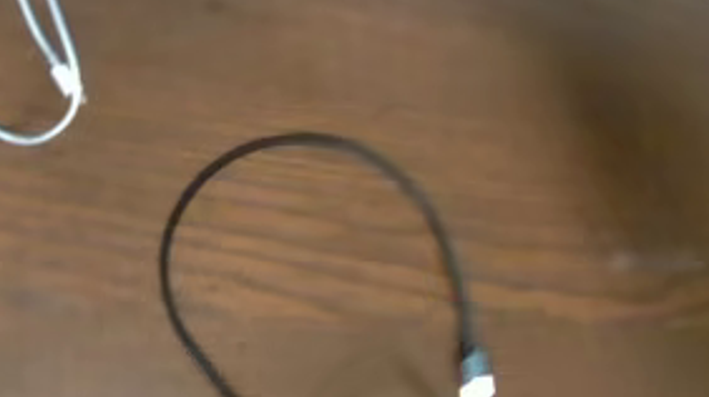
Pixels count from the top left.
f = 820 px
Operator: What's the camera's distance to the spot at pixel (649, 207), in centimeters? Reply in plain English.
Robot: From the viewpoint of this photo, the spot at pixel (649, 207) is 58.8 centimetres away.
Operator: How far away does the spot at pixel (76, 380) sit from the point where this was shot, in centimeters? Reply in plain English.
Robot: The distance from the camera to the spot at pixel (76, 380) is 39.5 centimetres.
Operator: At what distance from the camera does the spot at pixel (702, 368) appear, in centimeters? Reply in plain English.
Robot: The photo places the spot at pixel (702, 368) at a depth of 58.2 centimetres.
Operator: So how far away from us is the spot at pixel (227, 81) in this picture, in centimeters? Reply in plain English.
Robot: In this image, the depth of the spot at pixel (227, 81) is roughly 46.3 centimetres.
